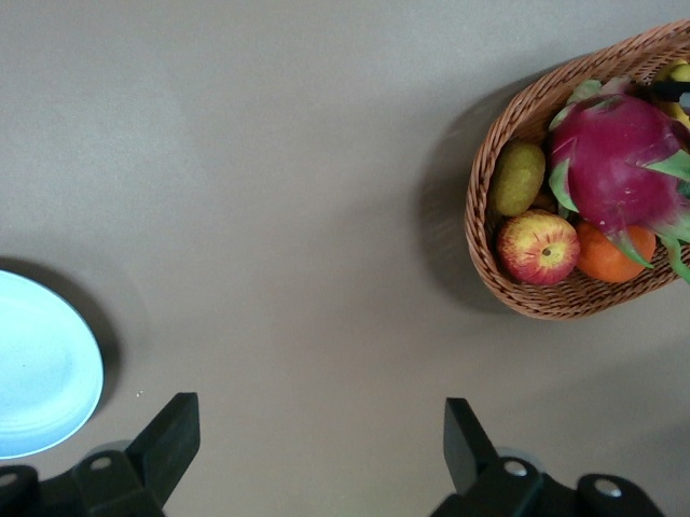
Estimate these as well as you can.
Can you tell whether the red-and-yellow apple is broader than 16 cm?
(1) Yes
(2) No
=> 2
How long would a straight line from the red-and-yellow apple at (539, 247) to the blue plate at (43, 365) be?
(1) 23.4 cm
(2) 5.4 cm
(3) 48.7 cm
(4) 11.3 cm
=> 3
